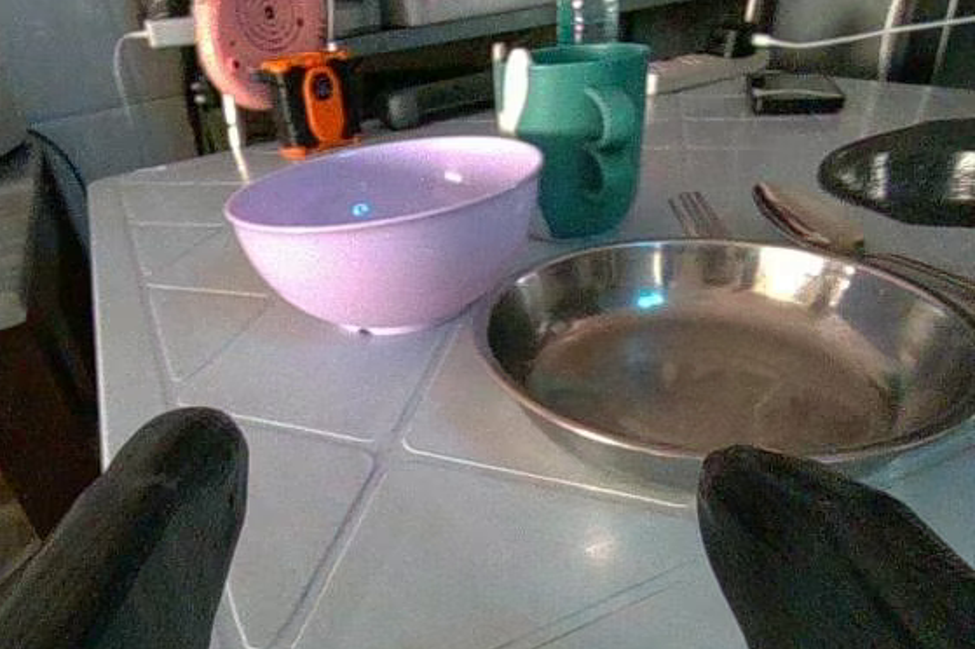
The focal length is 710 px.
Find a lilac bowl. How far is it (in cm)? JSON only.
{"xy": [379, 239], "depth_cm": 26.6}
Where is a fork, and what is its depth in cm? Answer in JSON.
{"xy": [698, 218], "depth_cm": 38.1}
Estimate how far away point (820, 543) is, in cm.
7.3
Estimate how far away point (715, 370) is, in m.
0.259
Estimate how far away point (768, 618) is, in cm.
8.2
